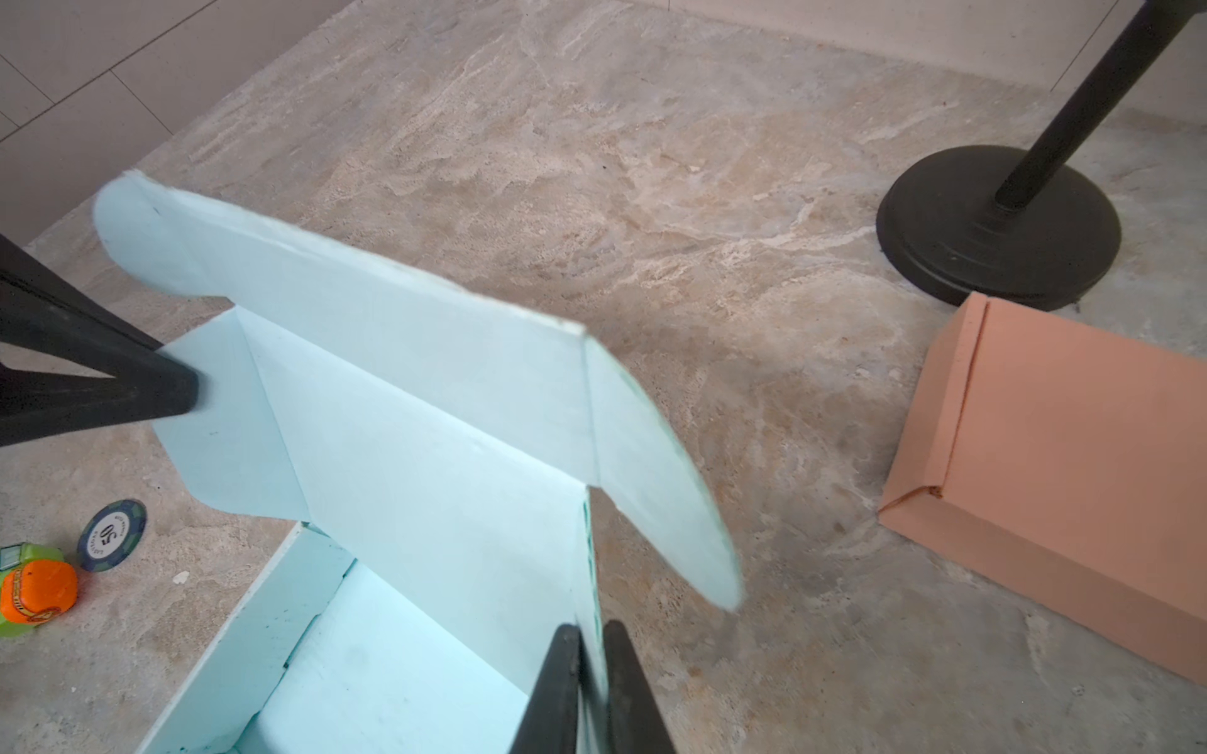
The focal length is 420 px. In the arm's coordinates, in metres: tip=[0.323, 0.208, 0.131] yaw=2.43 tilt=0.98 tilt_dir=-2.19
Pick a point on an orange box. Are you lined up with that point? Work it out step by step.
Orange box: at (1050, 475)
Where the gripper would land if lowered straight down: (612, 652)
Offset right in the picture ≈ 0.174 m
Offset up in the picture ≈ 0.055 m
Picture right, in the arm's axes = (cos(yaw), sin(yaw)) = (cos(2.43), sin(2.43)) = (-0.757, 0.653)
Picture up, in the arm's axes = (-sin(yaw), cos(yaw)) = (-0.653, -0.757)
Move = offset right · picture right + offset up · picture up = 0.174 · (-0.757, 0.653) + 0.055 · (-0.653, -0.757) = (-0.168, 0.072) m
New position = tip + move = (0.323, 0.208) + (-0.168, 0.072) = (0.155, 0.280) m
Length of the move = √((-0.168)² + 0.072²) = 0.183 m
Lined up (within 0.02 m)? 0.183 ≥ 0.02, so no
